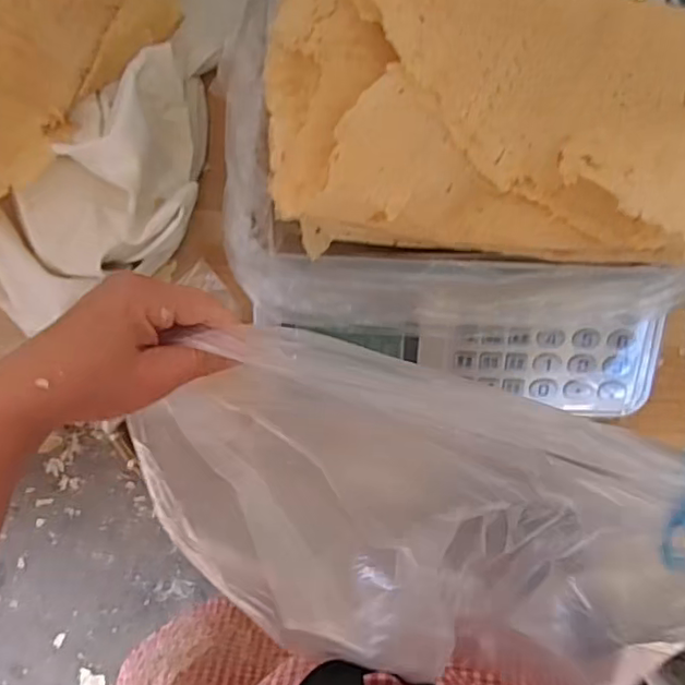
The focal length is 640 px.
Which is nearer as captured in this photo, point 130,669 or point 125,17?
point 125,17

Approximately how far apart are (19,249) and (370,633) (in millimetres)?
418

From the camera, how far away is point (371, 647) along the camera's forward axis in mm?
343

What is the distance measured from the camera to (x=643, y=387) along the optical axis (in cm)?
52.3

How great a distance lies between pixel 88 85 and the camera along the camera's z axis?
21.83 inches

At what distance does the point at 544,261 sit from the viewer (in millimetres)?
428

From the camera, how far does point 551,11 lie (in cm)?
39.8

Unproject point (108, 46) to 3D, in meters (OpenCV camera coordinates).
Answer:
(-0.195, -0.249, 0.556)

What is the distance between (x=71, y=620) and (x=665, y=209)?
131.5cm

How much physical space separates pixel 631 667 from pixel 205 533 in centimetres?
25.0

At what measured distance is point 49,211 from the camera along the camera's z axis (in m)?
0.532

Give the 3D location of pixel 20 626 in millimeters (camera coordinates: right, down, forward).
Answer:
(-617, 548, 1288)

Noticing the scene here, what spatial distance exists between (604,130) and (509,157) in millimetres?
62

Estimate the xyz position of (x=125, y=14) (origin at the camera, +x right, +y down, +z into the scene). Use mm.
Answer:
(-183, -280, 563)

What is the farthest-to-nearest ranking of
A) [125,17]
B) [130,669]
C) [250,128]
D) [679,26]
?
[130,669] > [125,17] > [250,128] > [679,26]

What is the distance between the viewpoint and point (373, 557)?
0.353 m

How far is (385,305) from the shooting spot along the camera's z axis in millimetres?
472

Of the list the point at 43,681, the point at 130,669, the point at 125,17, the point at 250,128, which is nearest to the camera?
the point at 250,128

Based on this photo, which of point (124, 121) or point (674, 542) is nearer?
point (674, 542)

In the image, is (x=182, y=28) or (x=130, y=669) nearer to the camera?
(x=182, y=28)

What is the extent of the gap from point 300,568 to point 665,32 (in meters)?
0.400

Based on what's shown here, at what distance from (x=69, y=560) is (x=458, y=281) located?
1136 millimetres

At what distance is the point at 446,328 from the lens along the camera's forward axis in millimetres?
507
